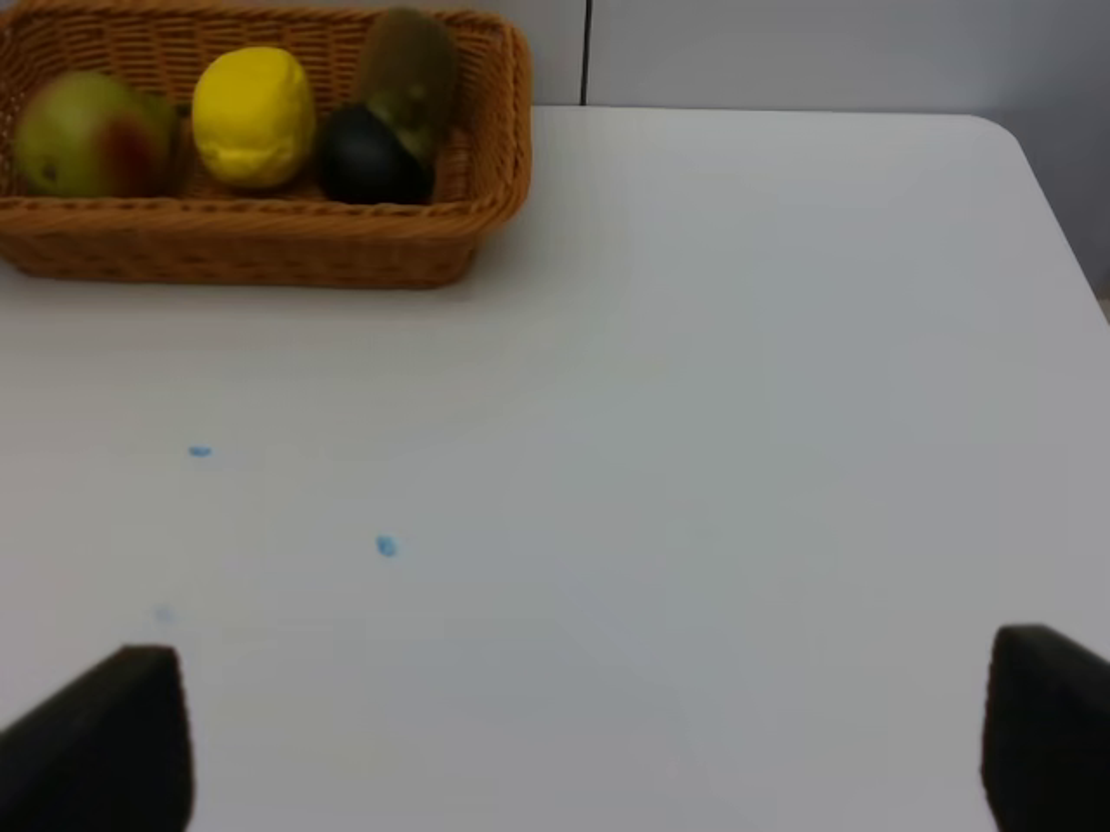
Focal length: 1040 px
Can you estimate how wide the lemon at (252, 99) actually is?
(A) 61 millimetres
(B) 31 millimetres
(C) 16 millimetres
A
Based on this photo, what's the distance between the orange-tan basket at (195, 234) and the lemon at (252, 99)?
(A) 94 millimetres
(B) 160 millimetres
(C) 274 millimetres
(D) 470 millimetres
A
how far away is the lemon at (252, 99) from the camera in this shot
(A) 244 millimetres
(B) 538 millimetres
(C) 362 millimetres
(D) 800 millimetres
B
